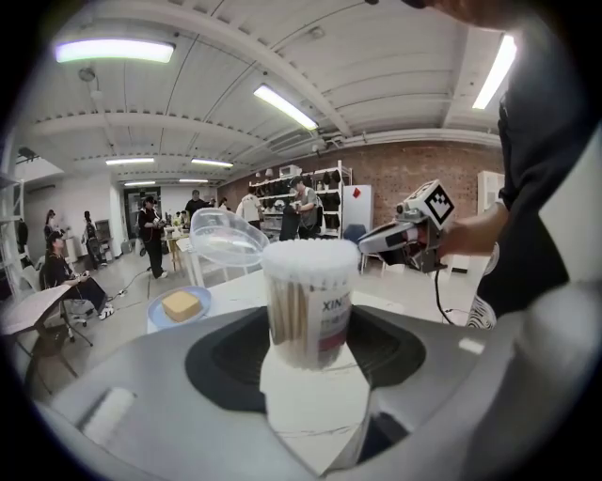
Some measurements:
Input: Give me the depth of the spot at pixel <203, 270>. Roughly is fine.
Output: 1.2 meters
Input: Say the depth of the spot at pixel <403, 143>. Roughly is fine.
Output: 2.2 meters
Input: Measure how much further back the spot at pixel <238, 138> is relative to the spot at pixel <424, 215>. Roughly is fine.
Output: 2.5 meters
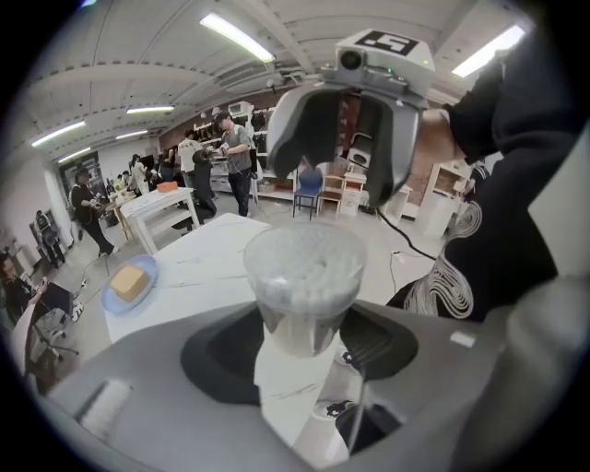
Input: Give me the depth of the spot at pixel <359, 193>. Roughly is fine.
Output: 2.1 meters
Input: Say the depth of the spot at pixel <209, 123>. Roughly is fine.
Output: 2.5 meters
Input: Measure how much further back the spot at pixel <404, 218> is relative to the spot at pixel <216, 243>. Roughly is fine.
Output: 2.2 meters
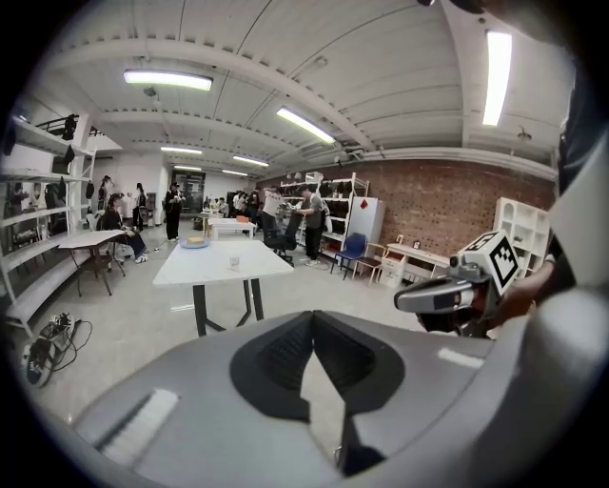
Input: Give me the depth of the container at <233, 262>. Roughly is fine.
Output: 0.7 meters
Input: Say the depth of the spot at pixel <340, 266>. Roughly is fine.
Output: 2.9 meters
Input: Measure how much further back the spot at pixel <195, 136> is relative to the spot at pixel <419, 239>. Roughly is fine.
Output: 0.6 meters
